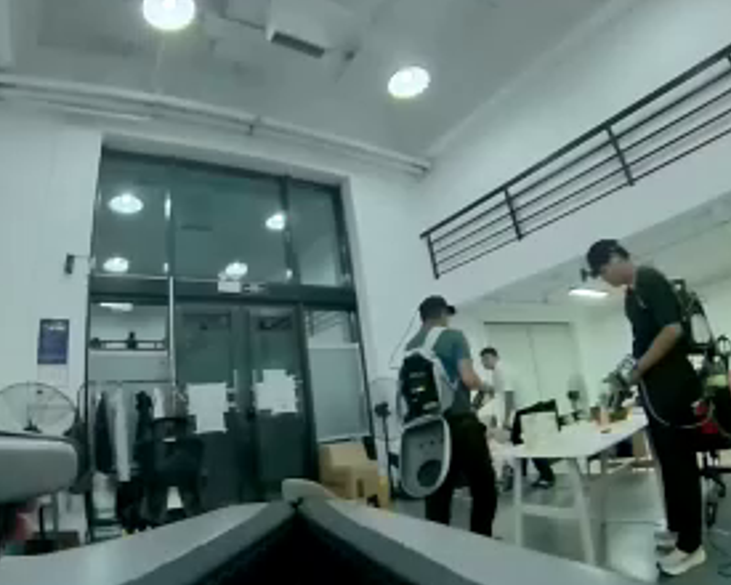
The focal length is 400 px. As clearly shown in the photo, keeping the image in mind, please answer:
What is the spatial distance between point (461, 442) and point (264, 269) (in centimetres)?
355.0

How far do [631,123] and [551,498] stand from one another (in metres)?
4.017

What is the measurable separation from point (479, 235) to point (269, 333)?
3218 mm

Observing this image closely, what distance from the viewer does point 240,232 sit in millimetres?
5078

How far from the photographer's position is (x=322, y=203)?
19.873 feet

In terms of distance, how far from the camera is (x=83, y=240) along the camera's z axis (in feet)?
11.774

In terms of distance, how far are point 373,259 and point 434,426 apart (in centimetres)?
369.7

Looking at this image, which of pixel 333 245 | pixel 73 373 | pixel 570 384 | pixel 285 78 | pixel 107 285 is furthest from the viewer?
pixel 570 384

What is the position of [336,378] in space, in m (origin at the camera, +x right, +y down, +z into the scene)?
(-0.369, 1.134, 5.179)

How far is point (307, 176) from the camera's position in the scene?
19.136 ft

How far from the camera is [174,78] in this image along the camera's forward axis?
14.828 feet

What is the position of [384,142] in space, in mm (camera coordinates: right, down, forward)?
(338, -2428, 6346)

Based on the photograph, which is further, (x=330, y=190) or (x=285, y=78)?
(x=330, y=190)

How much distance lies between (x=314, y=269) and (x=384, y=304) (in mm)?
1079

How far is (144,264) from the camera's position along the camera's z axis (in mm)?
4164

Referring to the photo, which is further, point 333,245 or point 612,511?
point 333,245

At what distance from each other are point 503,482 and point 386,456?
147.6 centimetres

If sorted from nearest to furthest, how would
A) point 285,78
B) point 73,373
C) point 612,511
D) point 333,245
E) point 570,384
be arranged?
1. point 612,511
2. point 73,373
3. point 285,78
4. point 333,245
5. point 570,384

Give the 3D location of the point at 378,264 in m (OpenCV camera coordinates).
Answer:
(0.195, -0.401, 5.791)

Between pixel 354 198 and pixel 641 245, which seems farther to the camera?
pixel 354 198

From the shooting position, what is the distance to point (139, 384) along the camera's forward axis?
347.4cm

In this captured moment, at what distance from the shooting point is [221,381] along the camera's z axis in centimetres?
428.4

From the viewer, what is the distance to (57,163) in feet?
11.761
